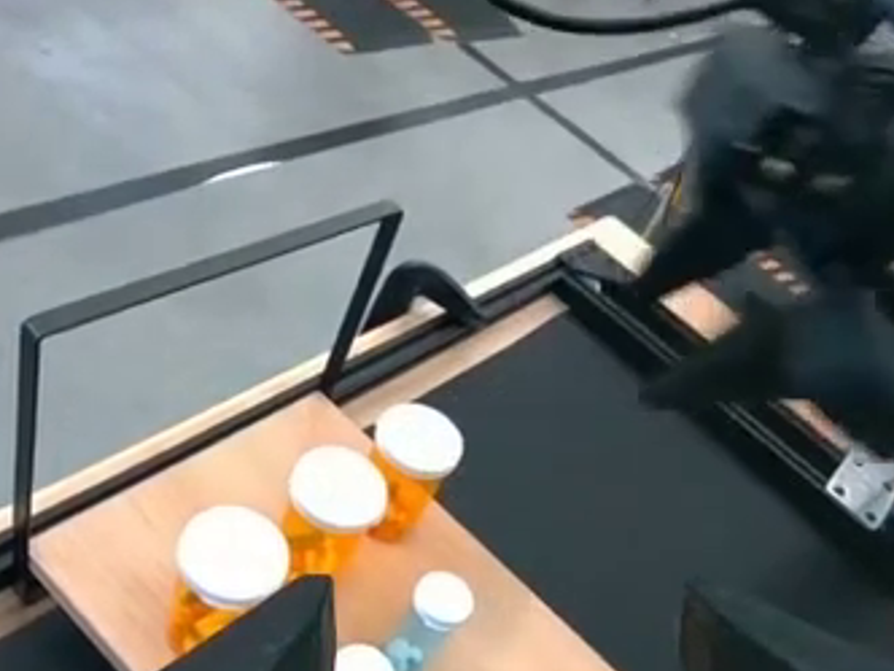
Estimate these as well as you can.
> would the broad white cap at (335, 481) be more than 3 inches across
No
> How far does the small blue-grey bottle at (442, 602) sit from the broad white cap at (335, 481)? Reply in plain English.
It's about 2.9 inches.
